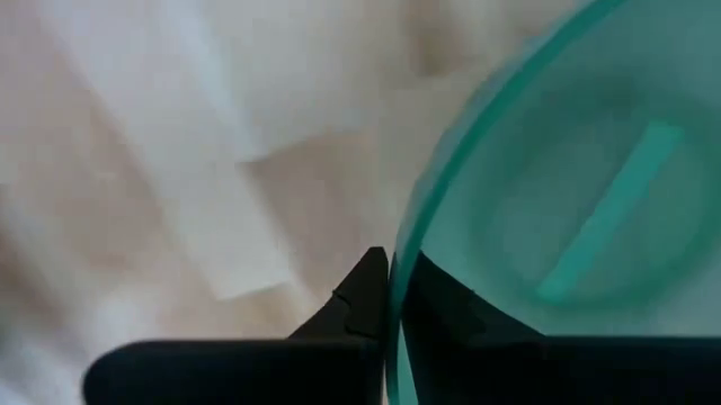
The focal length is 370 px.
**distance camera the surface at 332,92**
About 12.2 cm.

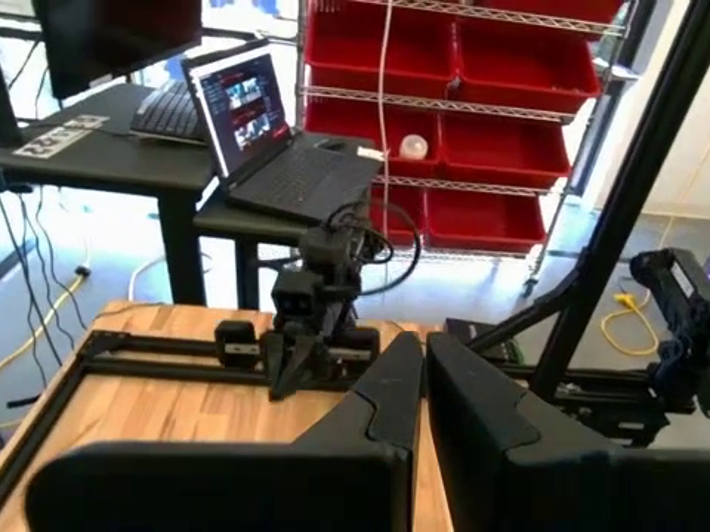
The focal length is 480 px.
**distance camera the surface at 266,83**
About 118.8 cm.

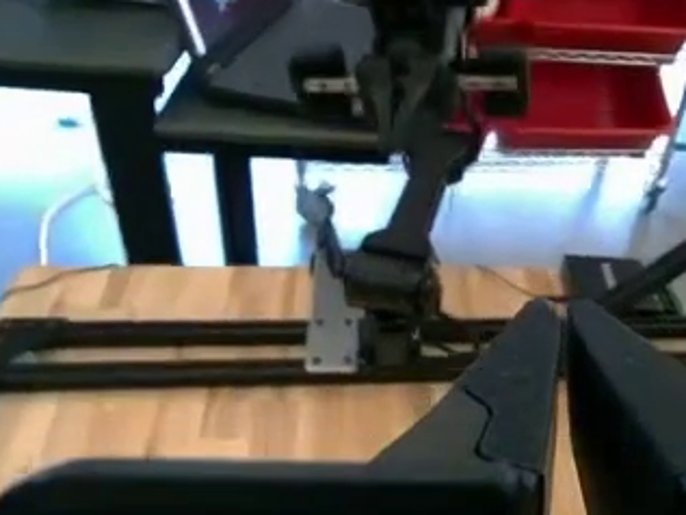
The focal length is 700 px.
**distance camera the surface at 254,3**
About 109.1 cm.

